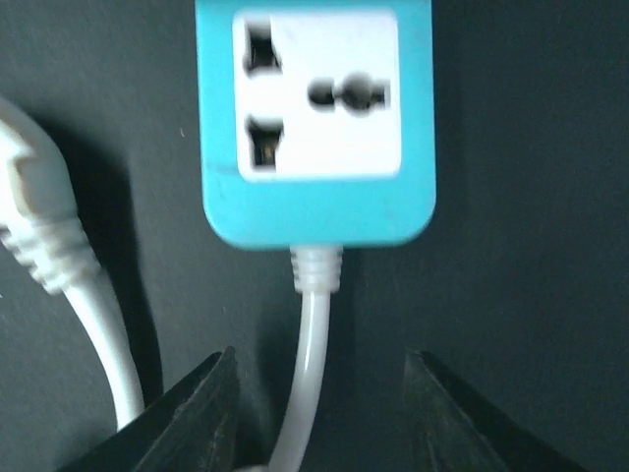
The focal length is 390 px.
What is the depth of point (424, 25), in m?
0.078
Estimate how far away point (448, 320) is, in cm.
11.2
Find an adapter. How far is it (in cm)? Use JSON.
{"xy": [317, 108], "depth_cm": 7.9}
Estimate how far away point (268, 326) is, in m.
0.111
